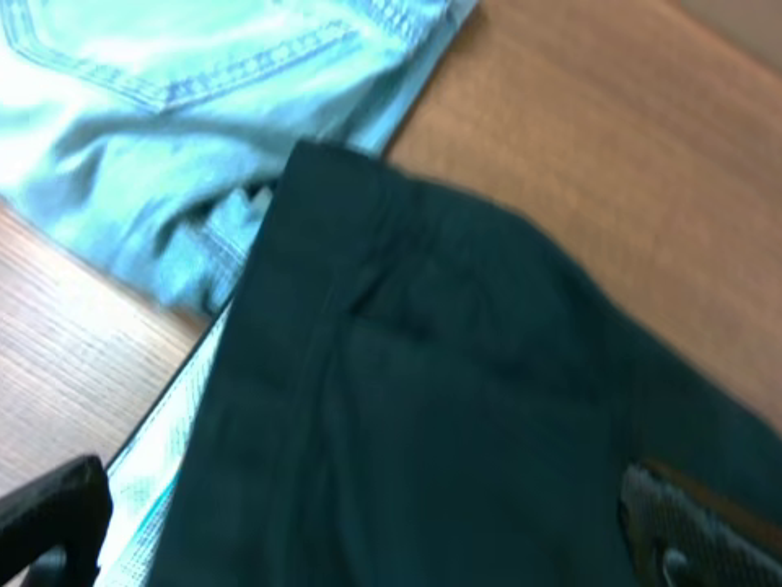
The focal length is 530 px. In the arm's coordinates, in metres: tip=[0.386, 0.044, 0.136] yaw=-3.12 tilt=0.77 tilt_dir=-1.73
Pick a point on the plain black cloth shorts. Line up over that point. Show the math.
Plain black cloth shorts: at (442, 397)
Where the gripper would land: (309, 467)
Gap right in the image ~ 0.058 m
Gap up in the image ~ 0.031 m
Image right, in the arm's axes = (cos(yaw), sin(yaw)) = (cos(-3.12), sin(-3.12)) = (-1.000, -0.022)
Image up, in the arm's axes = (-sin(yaw), cos(yaw)) = (0.022, -1.000)
Move = gap right * image right + gap up * image up = 0.058 * (-1.000, -0.022) + 0.031 * (0.022, -1.000) = (-0.057, -0.032) m
Goal = tip + move = (0.386, 0.044) + (-0.057, -0.032) = (0.329, 0.012) m
Length of the move = sqrt((-0.057)**2 + (-0.032)**2) = 0.065 m
Lined up before moving (within 0.02 m)? 0.065 >= 0.02, so no
